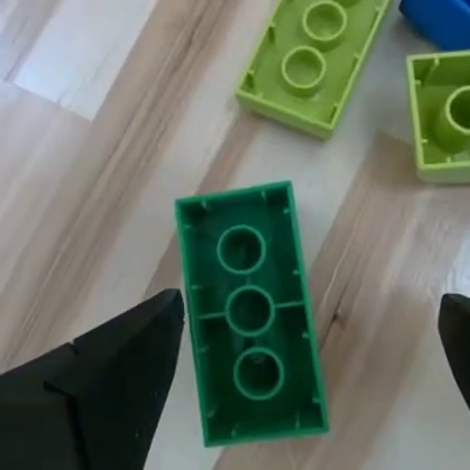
1. Versus the blue brick at 460,24, is the dark green rectangular plastic brick at 248,299 further right or further left in the image?
left
2. The lime green rectangular brick at 312,51 needs to end up where the dark green rectangular plastic brick at 248,299 is; how far left/right, up/down and forward/back should it go by the camera's axes? Measure in meters. A rough figure will do. Positive means right and down and forward.
(-0.02, +0.07, -0.01)
3. The direction from the blue brick at 460,24 to the dark green rectangular plastic brick at 248,299 in the image: down or up?
down
4. Is the width of the dark green rectangular plastic brick at 248,299 smaller than 0.02 m? Yes or no?
no
